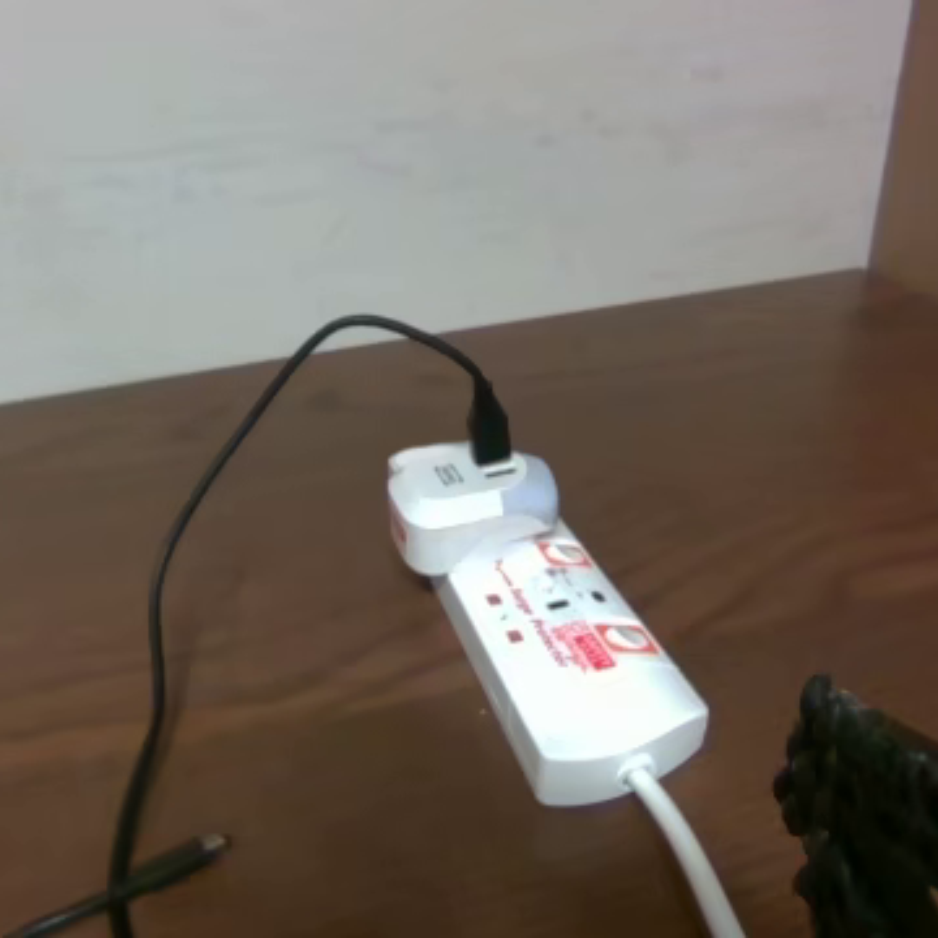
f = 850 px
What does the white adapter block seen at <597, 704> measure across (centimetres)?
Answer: 6.4 centimetres
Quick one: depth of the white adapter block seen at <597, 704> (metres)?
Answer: 0.283 metres
